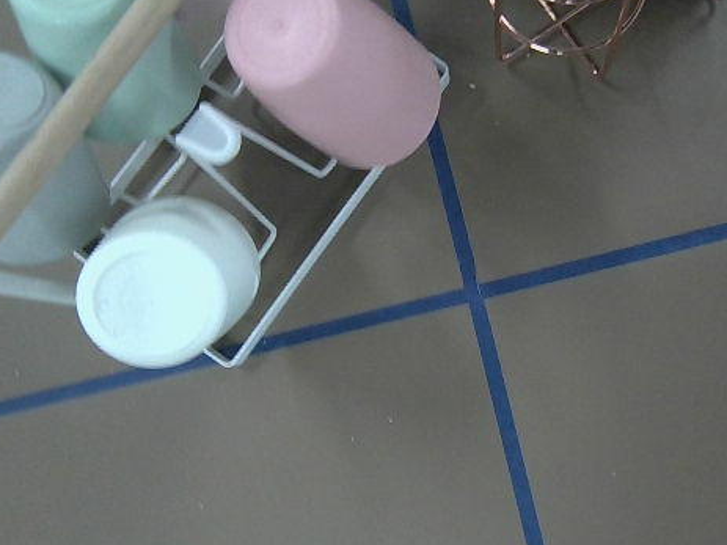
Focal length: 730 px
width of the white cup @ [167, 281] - 5.8 cm
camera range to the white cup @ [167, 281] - 28.7 cm
